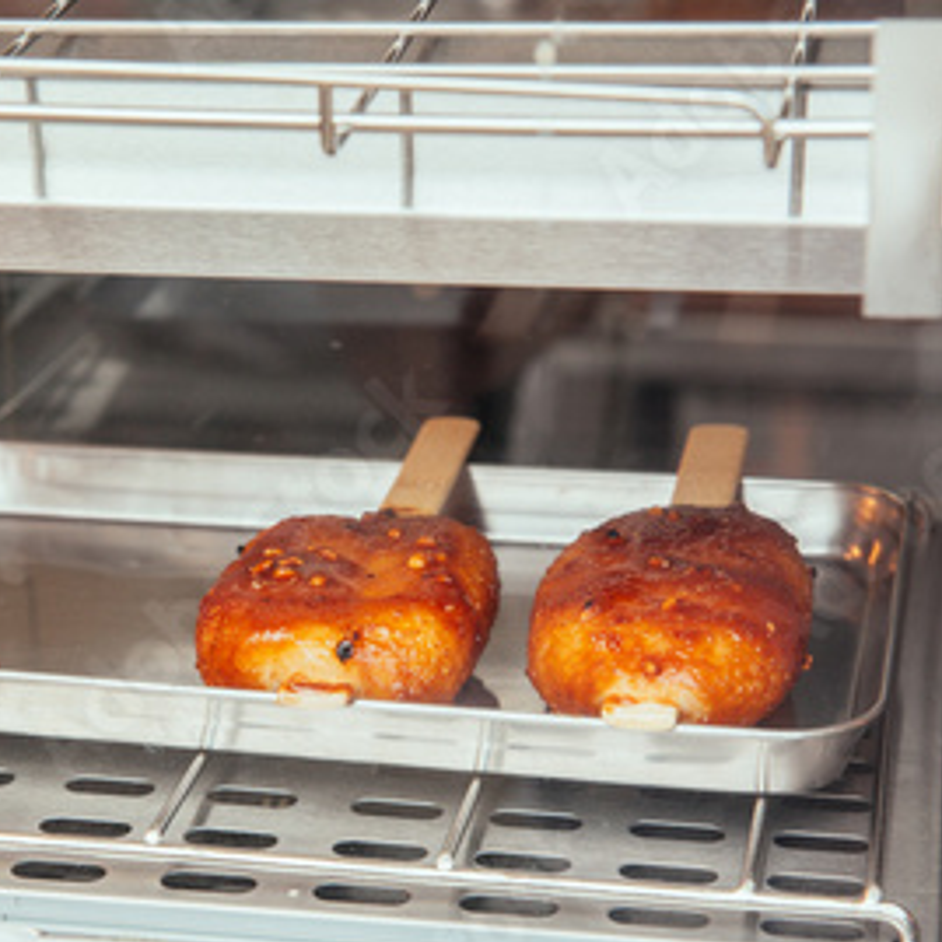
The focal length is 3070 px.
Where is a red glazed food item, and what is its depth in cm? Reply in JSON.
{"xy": [351, 607], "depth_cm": 69.4}
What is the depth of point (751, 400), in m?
0.83
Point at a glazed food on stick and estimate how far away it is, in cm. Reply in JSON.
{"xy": [677, 607], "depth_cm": 68.1}
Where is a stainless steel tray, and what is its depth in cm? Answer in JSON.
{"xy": [148, 548], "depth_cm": 80.6}
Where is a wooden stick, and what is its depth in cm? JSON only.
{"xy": [691, 492], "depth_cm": 75.3}
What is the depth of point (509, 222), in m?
0.61
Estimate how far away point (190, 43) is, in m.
0.68
